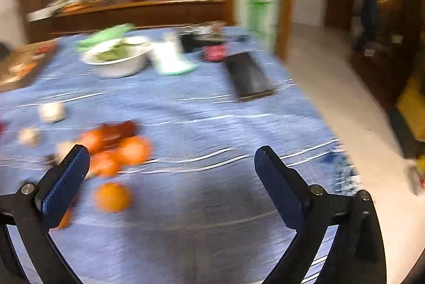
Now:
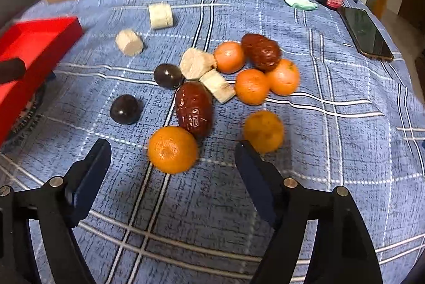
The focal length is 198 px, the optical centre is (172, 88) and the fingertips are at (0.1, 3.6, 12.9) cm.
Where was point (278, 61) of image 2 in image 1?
[121, 142]
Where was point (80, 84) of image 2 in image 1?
out of view
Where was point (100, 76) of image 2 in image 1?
[11, 166]
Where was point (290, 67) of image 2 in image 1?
[138, 141]
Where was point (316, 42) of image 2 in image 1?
[178, 108]
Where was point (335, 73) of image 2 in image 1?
[193, 132]
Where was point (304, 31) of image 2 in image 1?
[167, 101]
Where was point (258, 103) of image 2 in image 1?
[110, 177]
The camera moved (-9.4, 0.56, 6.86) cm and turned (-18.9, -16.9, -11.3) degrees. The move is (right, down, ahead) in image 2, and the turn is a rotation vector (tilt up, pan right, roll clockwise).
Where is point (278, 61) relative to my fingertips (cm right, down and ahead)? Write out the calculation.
In image 1: (121, 142)
Lens distortion: too large to triangulate
Depth ≈ 16.0 cm
Right of the camera ≈ 9.6 cm
Down from the camera ≈ -2.4 cm
From the fingertips = (right, down, depth) - fingertips = (9.6, -2.4, 16.0) - (0.1, 3.6, 12.9) = (9.5, -6.0, 3.1) cm
If I closed now, would that point be between the fingertips? no
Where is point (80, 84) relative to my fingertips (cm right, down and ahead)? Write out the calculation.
In image 1: out of view, so can't triangulate
Depth ≈ 22.6 cm
Right of the camera ≈ -11.4 cm
Down from the camera ≈ -0.5 cm
From the fingertips = (right, down, depth) - fingertips = (-11.4, -0.5, 22.6) - (0.1, 3.6, 12.9) = (-11.5, -4.1, 9.7) cm
If I closed now, would that point be between the fingertips? no
